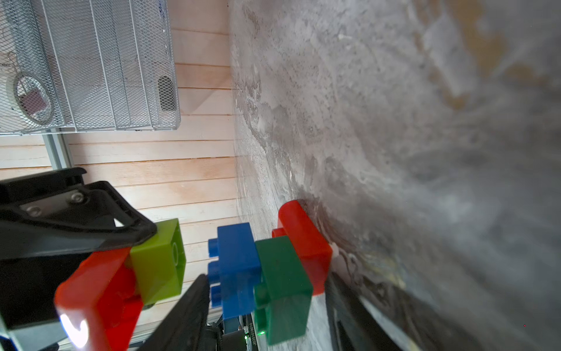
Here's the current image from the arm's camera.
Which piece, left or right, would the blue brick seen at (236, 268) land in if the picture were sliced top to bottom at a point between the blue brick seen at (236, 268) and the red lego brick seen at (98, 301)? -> right
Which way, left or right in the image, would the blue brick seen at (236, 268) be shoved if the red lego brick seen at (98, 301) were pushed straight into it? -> right
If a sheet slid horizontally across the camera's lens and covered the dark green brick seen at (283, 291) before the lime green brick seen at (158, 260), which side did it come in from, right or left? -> right
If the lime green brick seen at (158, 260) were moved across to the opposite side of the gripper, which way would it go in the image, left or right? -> right
